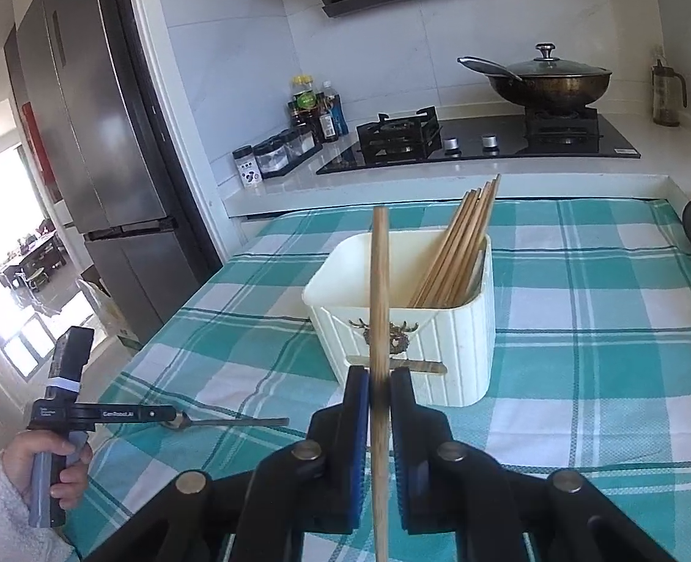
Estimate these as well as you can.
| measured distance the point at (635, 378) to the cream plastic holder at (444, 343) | 210mm. |
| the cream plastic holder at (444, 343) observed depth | 292mm. |
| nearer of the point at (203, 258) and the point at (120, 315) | The point at (203, 258). |
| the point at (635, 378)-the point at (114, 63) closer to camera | The point at (635, 378). |
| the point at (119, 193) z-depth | 1070mm. |
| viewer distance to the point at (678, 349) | 280mm. |
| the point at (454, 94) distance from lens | 1088mm. |
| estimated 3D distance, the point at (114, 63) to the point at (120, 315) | 1364mm. |
